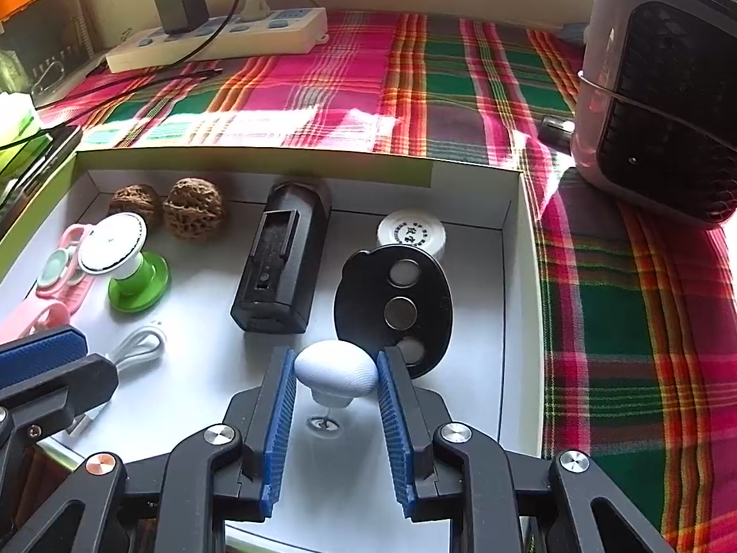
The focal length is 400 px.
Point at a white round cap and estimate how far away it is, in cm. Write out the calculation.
Location: (411, 232)
Edge pixels: (380, 223), (445, 239)
Size in pixels = sqrt((445 - 380)**2 + (239 - 223)**2) = 67 px
Real size ~ 2.6 cm
Depth = focal length * real size / size in pixels = 400 * 2.6 / 67 = 15.5 cm
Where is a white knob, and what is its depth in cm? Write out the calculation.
Location: (335, 368)
Edge pixels: (306, 386), (369, 356)
Size in pixels = sqrt((369 - 306)**2 + (386 - 356)**2) = 70 px
Real size ~ 2.1 cm
Depth = focal length * real size / size in pixels = 400 * 2.1 / 70 = 12.0 cm
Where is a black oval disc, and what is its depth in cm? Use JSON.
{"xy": [392, 304], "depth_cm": 12.5}
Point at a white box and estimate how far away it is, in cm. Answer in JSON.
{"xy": [512, 278], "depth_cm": 13.7}
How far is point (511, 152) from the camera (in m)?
0.206
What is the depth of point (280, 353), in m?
0.113
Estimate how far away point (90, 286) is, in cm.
17.1
